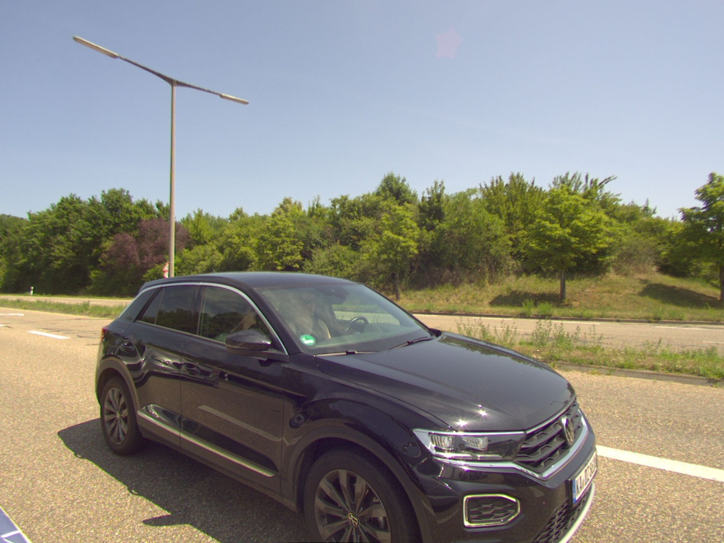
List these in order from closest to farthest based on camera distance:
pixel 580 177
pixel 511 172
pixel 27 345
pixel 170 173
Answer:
pixel 27 345 → pixel 170 173 → pixel 511 172 → pixel 580 177

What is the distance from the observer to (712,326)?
1504 cm

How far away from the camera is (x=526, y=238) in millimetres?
30957

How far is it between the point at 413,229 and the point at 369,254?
350cm

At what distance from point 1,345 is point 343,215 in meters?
27.9

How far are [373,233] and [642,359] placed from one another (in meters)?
27.9

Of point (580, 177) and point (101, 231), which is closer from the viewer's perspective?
point (580, 177)

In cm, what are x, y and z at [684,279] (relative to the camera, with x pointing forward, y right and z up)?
(3106, 2105, -54)

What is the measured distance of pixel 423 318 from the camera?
3.64m

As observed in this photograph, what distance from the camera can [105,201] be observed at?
55093 mm

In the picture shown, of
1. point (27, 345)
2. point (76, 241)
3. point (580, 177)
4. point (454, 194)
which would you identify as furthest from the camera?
point (76, 241)

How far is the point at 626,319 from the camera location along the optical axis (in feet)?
55.7

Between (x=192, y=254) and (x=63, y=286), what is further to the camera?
(x=63, y=286)

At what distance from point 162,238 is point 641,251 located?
4216cm

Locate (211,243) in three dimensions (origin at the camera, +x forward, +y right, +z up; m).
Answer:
(46.79, -16.01, 2.84)

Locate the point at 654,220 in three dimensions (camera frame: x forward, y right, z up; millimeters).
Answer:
(33617, 20727, 3529)

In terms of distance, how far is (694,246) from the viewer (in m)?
25.5

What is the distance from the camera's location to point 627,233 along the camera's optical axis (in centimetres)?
2999

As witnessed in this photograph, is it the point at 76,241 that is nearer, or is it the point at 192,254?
the point at 192,254

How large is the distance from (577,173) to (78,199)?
2411 inches

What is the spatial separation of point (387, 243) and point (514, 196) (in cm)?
1192

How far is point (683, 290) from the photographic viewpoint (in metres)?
28.5

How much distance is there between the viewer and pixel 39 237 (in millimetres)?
57095
